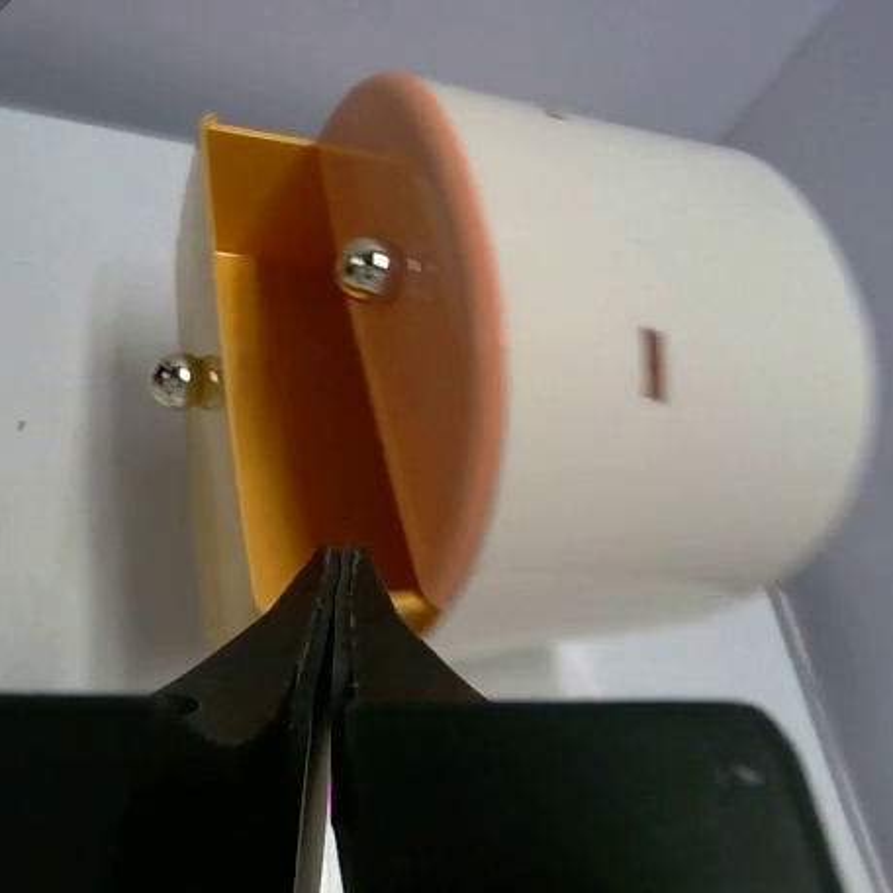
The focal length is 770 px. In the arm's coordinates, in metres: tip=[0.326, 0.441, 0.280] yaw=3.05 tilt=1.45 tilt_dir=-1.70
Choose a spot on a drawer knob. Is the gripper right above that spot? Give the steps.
Drawer knob: pixel (185, 380)
Spot straight below the gripper: (172, 792)
Gap right in the image ≈ -0.031 m
Gap up in the image ≈ 0.124 m
Image right, in the arm's axes = (cos(yaw), sin(yaw)) = (cos(3.05), sin(3.05)) = (-0.996, 0.091)
Image up, in the arm's axes = (-sin(yaw), cos(yaw)) = (-0.091, -0.996)
Move = gap right × image right + gap up × image up = -0.031 × (-0.996, 0.091) + 0.124 × (-0.091, -0.996) = (0.020, -0.126) m
Target = tip + move = (0.326, 0.441) + (0.020, -0.126) = (0.346, 0.315) m
Distance to move = √(0.020² + (-0.126)²) = 0.128 m
Lined up (within 0.02 m)? 0.128 ≥ 0.02, so no
